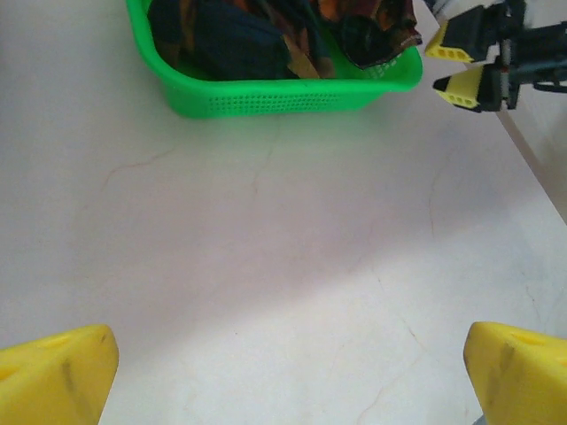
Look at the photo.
Aligning the TCP with the green basket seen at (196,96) requires a shift to the left.
Aligning the TCP with the cloth seen at (239,39) requires a shift to the left.
Only counting the approach direction, the cloth seen at (239,39) is forward of the fingertip plane by 0.35 m.
